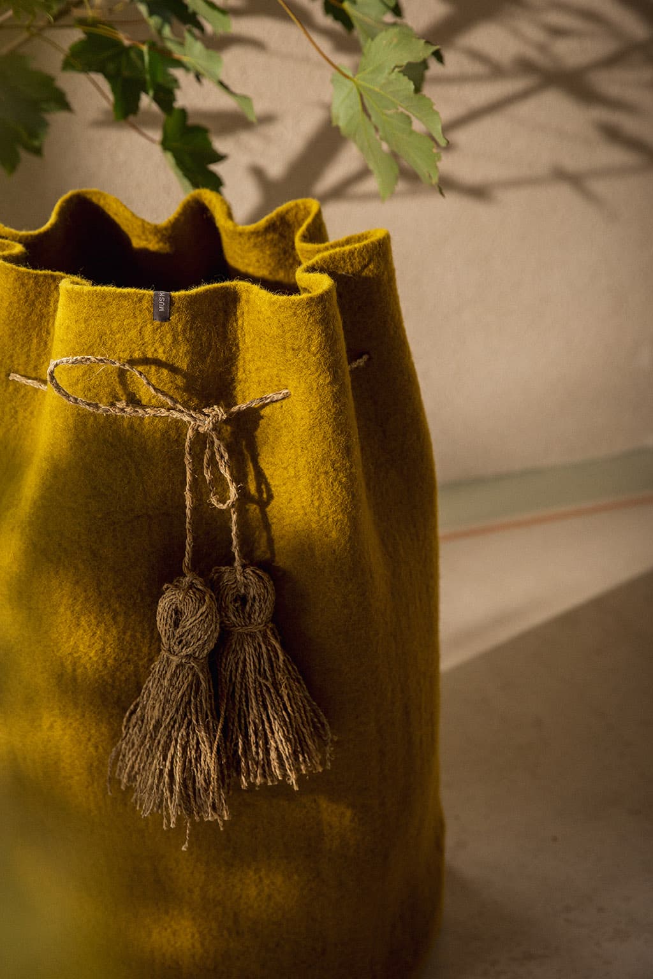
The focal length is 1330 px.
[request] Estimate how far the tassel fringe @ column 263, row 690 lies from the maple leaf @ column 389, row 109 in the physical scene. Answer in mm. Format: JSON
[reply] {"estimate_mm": 352}
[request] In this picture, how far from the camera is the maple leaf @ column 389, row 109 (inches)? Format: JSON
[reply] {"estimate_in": 31.2}
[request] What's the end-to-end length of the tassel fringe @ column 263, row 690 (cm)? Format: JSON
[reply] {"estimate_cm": 12.8}
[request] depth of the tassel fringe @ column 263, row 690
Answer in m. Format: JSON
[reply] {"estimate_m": 0.737}
